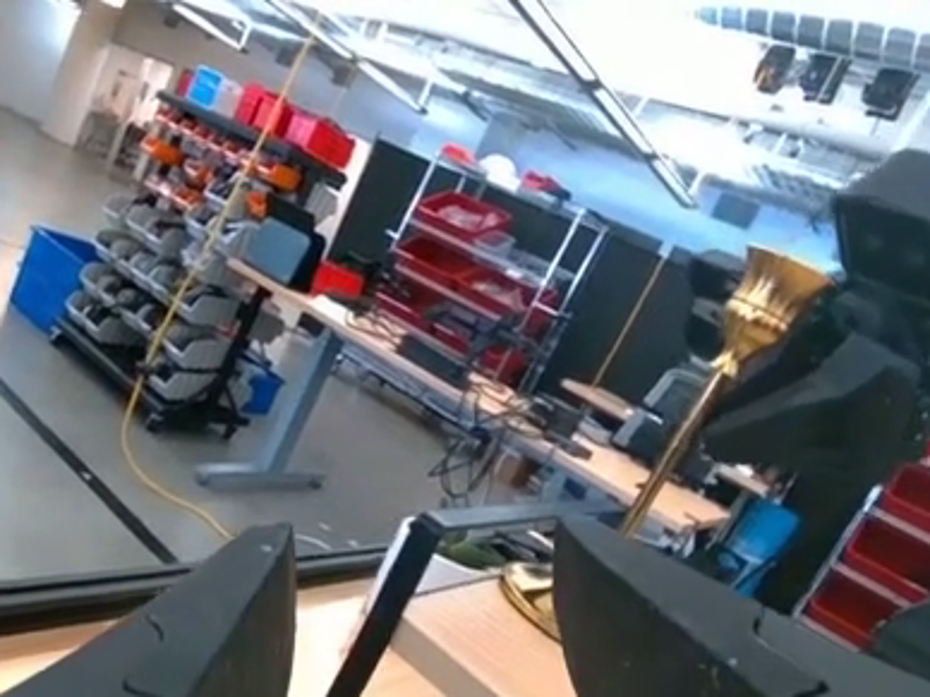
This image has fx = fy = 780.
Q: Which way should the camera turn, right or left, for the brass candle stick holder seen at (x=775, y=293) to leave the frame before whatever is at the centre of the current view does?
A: left
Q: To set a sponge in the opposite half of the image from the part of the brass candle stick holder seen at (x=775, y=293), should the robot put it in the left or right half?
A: left
